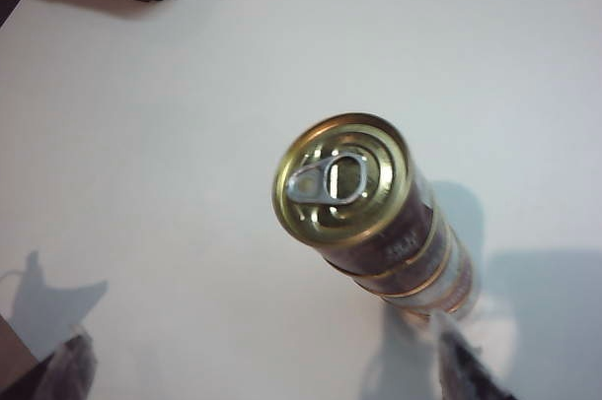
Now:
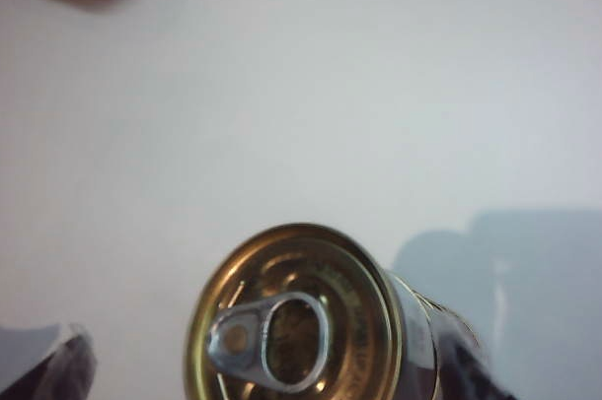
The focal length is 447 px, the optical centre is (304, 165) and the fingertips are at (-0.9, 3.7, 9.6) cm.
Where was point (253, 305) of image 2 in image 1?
[316, 164]
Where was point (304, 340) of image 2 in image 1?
[350, 177]
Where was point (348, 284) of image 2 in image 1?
[379, 145]
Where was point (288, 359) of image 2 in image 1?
[341, 188]
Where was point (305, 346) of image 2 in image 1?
[351, 180]
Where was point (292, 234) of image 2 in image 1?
[342, 122]
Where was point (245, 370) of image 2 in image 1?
[313, 198]
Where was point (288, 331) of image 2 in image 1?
[340, 174]
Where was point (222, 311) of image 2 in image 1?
[295, 171]
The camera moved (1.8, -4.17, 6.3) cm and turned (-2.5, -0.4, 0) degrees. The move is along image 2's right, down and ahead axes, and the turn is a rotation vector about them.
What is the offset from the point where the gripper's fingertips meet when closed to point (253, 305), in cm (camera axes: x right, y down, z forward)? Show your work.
Same point in image 1: (316, 164)
Lens distortion: small
Without the rotation = (316, 164) rotated by (2.5, 0.4, 0) degrees = (319, 144)
Shift in y = 144 - 305 = -161 px
Pixels from centre = 144 - 165 = -21 px
Depth = (focal length * move down - pixels from centre * move ahead) / shift = (447 * (-4.17) - (-21) * 6.3) / (-161) = (-1863.99 - (-132.3)) / (-161) = -1731.69 / (-161) = 10.8 cm
Right of the camera = (x - centre x) * depth / focal length = (253 - 304) * 10.8 / 447 = -1.2 cm
Down from the camera = (y - centre y) * depth / focal length = (305 - 165) * 10.8 / 447 = 3.4 cm
Offset = (right, down, depth) - fingertips = (-1.2, 3.4, 10.8) - (-0.9, 3.7, 9.6) = (-0.3, -0.3, 1.2) cm
Between the fingers? maybe
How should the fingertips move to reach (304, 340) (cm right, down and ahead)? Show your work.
Same point in image 1: (350, 177)
Lens distortion: small
Without the rotation = (350, 177) rotated by (2.5, 0.4, 0) degrees = (353, 157)
Shift in y = 157 - 340 = -183 px
Pixels from centre = 157 - 165 = -8 px
Depth = (focal length * move down - pixels from centre * move ahead) / shift = (447 * (-4.17) - (-8) * 6.3) / (-183) = (-1863.99 - (-50.4)) / (-183) = -1813.59 / (-183) = 9.9 cm
Right of the camera = (x - centre x) * depth / focal length = (304 - 304) * 9.9 / 447 = 0.0 cm
Down from the camera = (y - centre y) * depth / focal length = (340 - 165) * 9.9 / 447 = 3.9 cm
Offset = (right, down, depth) - fingertips = (0.0, 3.9, 9.9) - (-0.9, 3.7, 9.6) = (0.9, 0.2, 0.3) cm
Between the fingers? yes
